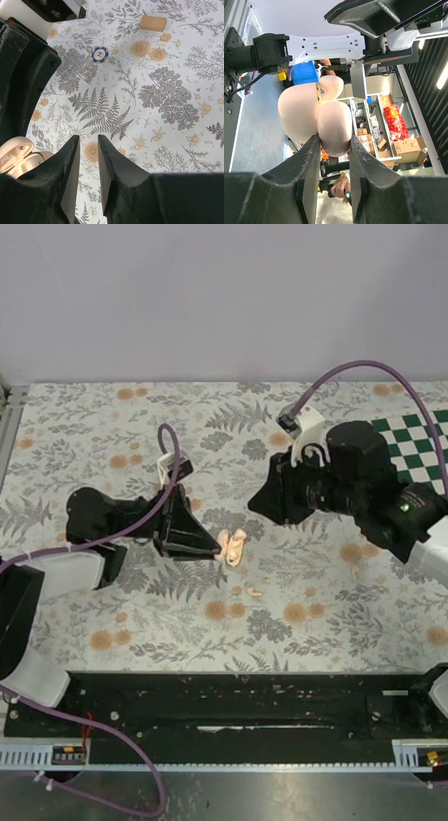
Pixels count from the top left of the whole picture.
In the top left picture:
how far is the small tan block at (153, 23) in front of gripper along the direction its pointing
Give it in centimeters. ~33.3 centimeters
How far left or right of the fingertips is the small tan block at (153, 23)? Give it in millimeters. Right: 133 millimeters
